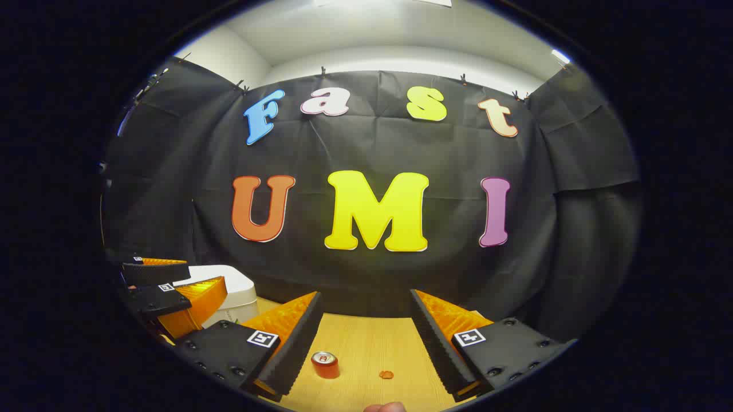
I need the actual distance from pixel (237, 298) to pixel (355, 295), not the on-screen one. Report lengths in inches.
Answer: Around 18.6 inches
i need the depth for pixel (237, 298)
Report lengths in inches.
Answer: Around 10.9 inches
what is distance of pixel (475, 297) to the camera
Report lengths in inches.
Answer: Around 24.6 inches
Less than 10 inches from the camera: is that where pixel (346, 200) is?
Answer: No
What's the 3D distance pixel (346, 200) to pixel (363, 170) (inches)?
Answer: Around 5.6 inches
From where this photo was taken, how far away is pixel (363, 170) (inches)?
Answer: Around 26.5 inches
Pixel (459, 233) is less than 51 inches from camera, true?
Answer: Yes
